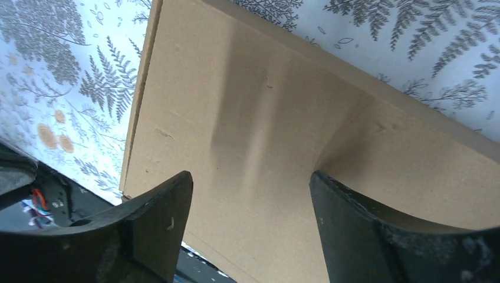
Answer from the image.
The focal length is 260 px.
> Okay so which is closer to the fingers, the floral cloth at <422, 43> or the brown paper box at <257, 111>?
The brown paper box is nearer.
